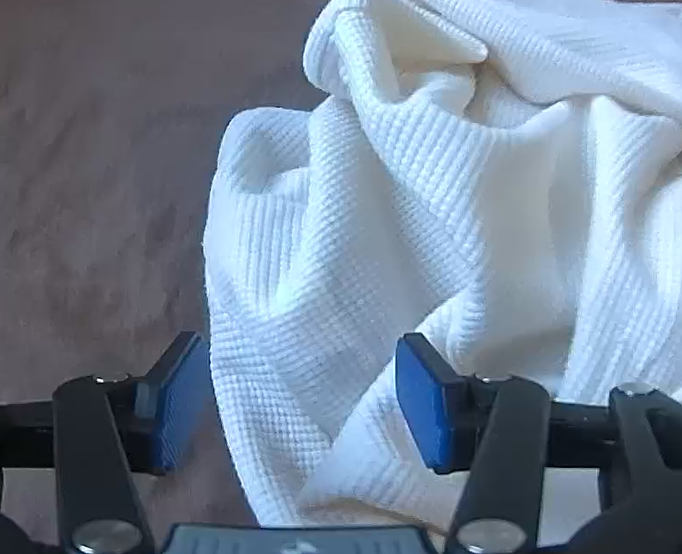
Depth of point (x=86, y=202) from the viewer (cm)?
21.8 cm
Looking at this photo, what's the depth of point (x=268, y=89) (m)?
0.268 m
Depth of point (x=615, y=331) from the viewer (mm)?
170 mm
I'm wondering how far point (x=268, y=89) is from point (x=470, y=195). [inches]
5.1 in
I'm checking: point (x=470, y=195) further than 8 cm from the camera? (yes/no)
Yes
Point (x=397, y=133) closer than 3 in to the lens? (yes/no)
No
